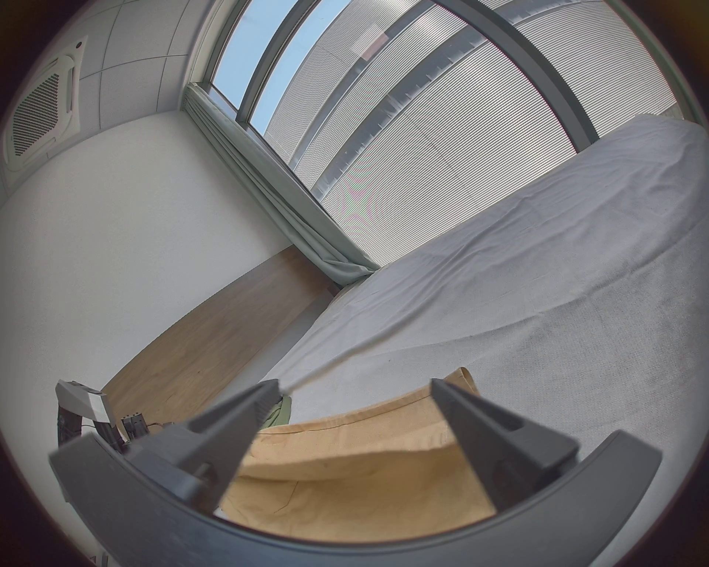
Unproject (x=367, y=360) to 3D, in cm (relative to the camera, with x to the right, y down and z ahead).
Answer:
(3.0, 16.0, 38.4)

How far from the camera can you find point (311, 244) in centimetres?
116.8

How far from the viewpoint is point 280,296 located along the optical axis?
1087 millimetres

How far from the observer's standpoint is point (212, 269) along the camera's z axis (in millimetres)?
924

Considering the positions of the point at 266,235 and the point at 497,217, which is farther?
the point at 266,235

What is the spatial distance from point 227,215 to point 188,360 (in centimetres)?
91.5

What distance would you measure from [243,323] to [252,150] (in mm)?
1094

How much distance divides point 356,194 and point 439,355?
3.153 feet

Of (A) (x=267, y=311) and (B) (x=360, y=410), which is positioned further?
(A) (x=267, y=311)

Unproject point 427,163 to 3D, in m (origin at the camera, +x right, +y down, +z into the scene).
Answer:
(0.344, -0.561, 0.766)

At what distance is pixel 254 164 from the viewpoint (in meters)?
1.051

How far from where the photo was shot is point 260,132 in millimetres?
1134

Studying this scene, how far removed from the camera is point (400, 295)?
0.574 meters

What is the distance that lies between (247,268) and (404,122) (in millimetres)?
1147

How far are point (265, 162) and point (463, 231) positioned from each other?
1195mm

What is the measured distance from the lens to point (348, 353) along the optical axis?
45.6 cm

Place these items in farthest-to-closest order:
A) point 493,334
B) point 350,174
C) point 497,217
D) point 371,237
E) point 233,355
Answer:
point 371,237, point 350,174, point 233,355, point 497,217, point 493,334

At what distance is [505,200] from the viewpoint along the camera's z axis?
56.1cm

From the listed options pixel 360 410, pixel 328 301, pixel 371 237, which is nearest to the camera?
pixel 360 410

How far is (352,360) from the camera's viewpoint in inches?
16.88

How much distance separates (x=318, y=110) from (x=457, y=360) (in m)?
1.295

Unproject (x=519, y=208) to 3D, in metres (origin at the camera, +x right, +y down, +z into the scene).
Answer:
(0.489, -0.223, 0.432)
